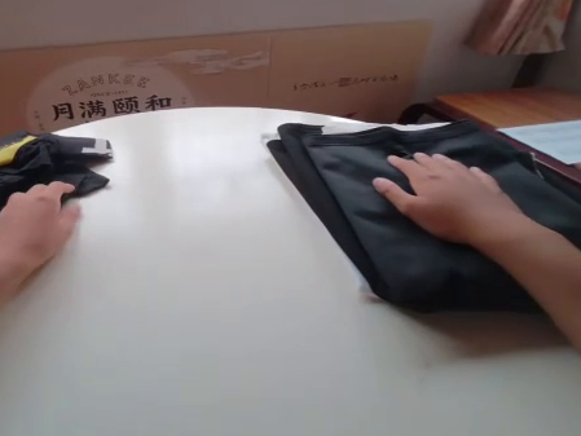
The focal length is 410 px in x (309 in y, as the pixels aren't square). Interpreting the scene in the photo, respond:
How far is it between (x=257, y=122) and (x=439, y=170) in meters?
0.313

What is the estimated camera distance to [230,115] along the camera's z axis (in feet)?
2.369

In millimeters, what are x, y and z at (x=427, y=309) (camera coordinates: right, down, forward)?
(95, 85, 400)

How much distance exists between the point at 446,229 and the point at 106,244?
33.5 cm

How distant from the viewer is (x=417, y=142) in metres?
0.574

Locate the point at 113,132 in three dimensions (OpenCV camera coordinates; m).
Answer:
(-0.288, -0.179, 0.626)

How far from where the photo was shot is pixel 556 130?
135.7cm

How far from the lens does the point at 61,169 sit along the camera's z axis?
1.695ft

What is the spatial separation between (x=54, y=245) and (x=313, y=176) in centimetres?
30.7

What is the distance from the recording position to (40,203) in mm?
388

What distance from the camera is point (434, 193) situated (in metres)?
0.443

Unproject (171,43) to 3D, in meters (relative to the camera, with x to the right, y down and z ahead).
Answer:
(-0.360, -0.734, 1.169)

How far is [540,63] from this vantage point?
1.825 metres

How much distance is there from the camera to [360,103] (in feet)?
5.647

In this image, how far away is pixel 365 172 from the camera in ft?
1.706
